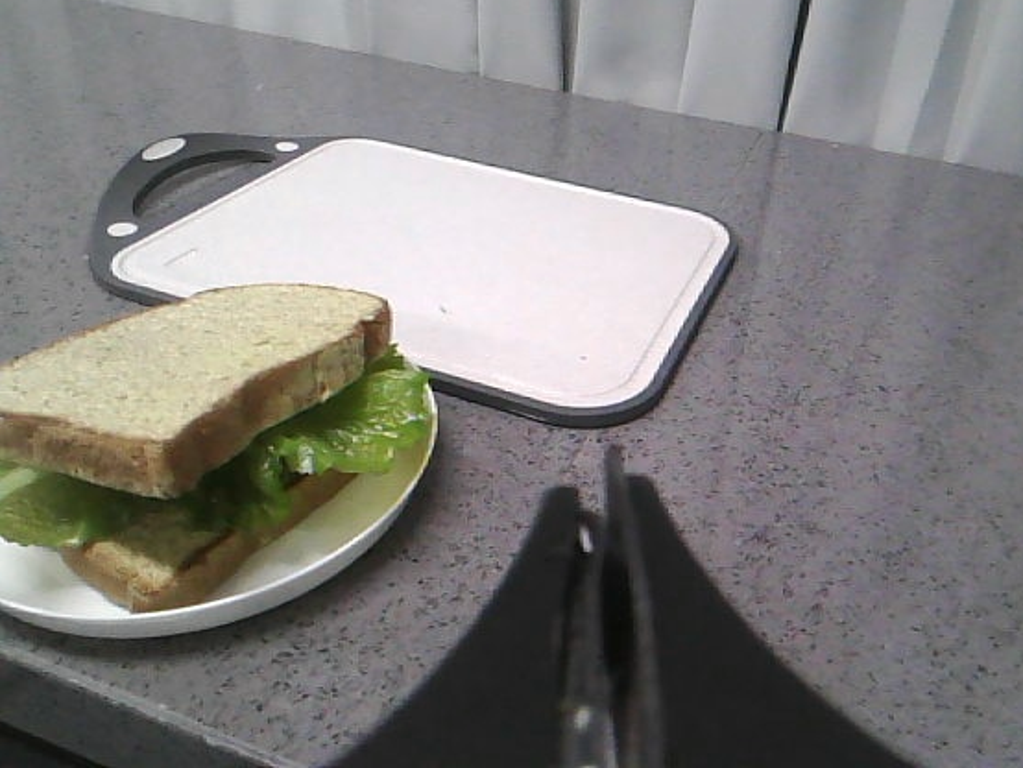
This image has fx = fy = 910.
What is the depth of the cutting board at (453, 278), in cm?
53.6
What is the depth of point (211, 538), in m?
0.31
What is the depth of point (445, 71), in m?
0.85
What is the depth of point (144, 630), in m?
0.29
